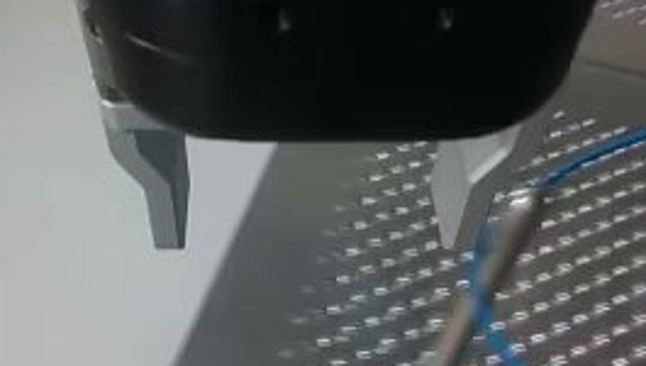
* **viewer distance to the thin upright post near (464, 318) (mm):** 263
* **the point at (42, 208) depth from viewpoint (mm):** 396
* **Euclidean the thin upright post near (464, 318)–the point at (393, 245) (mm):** 146
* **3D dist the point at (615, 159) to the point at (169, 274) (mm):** 286
